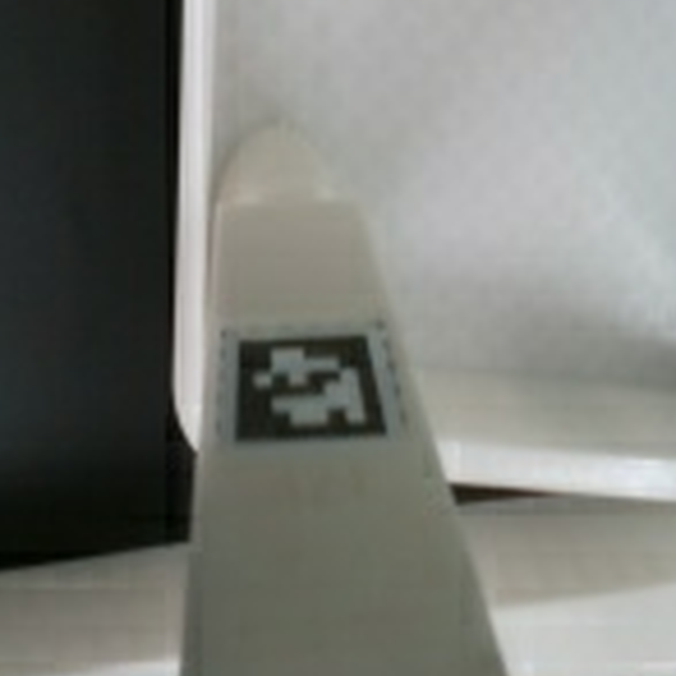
Along the camera's viewing axis, pixel <425, 204> is 197 mm out.
Of pixel <531, 540> and pixel <29, 278>, the one in front from the camera's view is pixel <29, 278>.
The straight-line distance between pixel <531, 540> and pixel <425, 204> is 66 mm.
In the real scene, pixel <232, 39> and pixel <29, 278> are separated by 63 mm, point to point.
In this image, the depth of pixel <310, 62> is roughly 182 mm.
Measured from the camera, pixel <135, 112> is 179 mm away.
Measured point to point, pixel <135, 112> and pixel <310, 62> are 44 mm apart.
